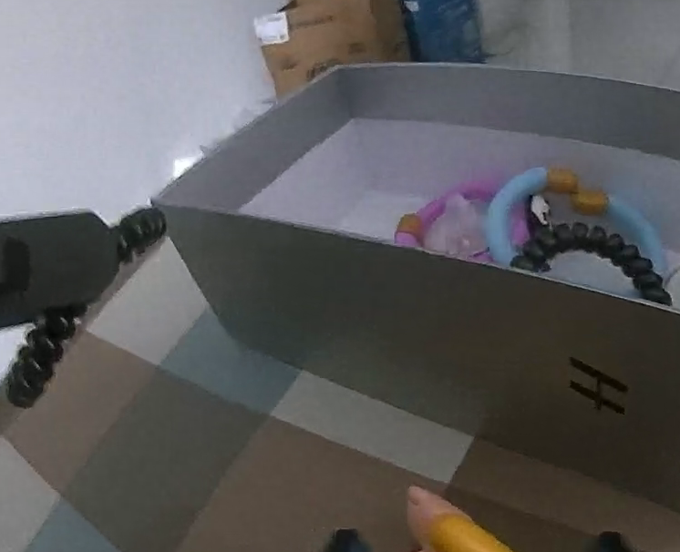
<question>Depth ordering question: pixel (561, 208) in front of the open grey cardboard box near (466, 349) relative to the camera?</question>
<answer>No.</answer>
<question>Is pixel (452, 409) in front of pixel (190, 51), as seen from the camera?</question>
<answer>Yes.</answer>
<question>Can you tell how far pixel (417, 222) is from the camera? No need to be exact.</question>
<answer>20 cm.</answer>
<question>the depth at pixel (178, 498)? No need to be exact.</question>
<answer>16 cm.</answer>
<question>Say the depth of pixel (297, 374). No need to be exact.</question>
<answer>18 cm.</answer>
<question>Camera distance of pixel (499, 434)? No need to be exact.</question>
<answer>13 cm.</answer>
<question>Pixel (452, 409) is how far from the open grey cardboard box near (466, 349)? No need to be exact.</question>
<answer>3 cm.</answer>
